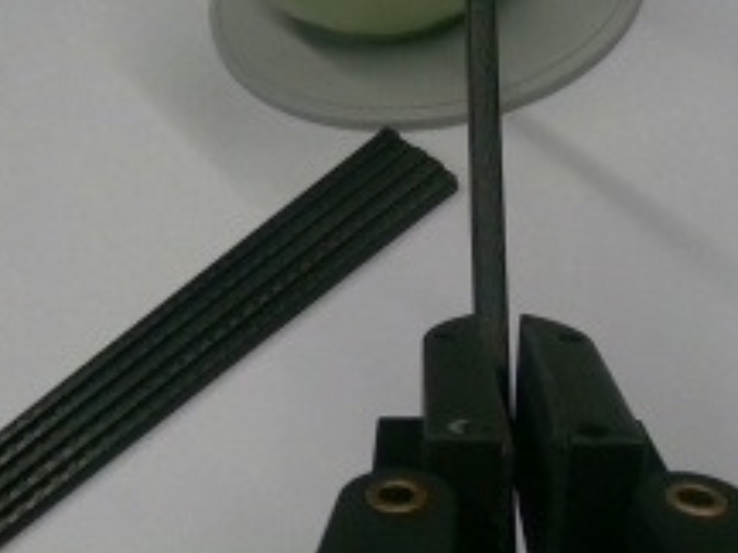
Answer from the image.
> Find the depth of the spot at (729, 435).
The spot at (729, 435) sits about 0.165m away.
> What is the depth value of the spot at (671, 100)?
Depth: 0.227m.
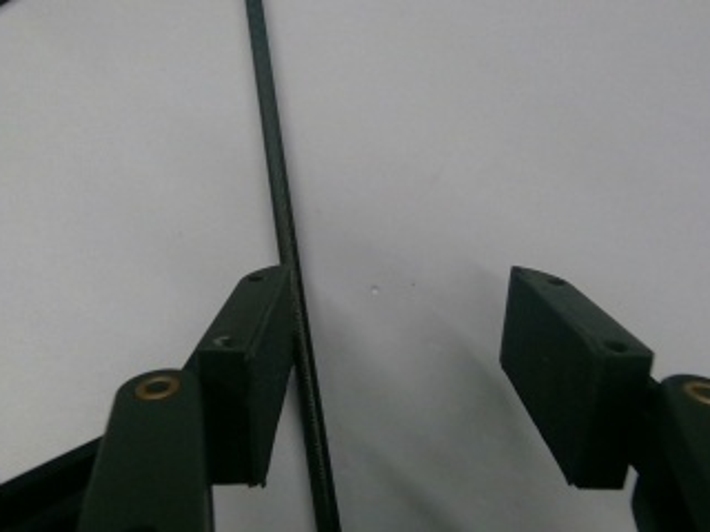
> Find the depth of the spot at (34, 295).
The spot at (34, 295) sits about 0.120m away.
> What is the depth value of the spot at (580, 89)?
Depth: 0.155m.
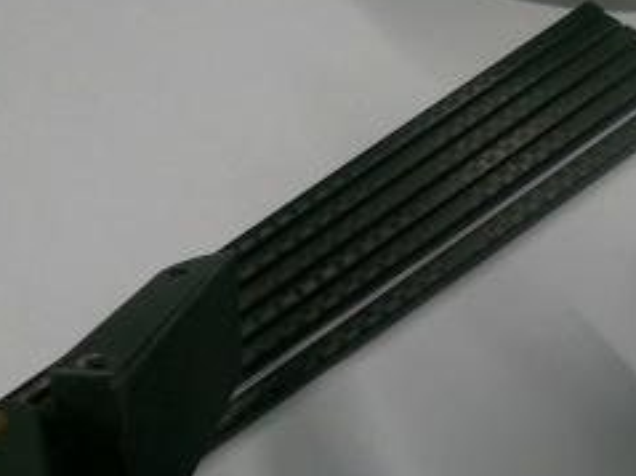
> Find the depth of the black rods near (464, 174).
The black rods near (464, 174) sits about 0.128m away.
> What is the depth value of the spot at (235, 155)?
Depth: 0.148m.
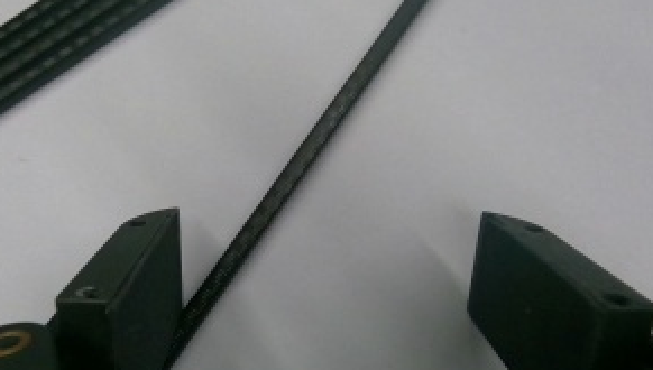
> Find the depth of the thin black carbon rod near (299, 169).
The thin black carbon rod near (299, 169) sits about 0.119m away.
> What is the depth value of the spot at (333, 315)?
Depth: 0.108m.
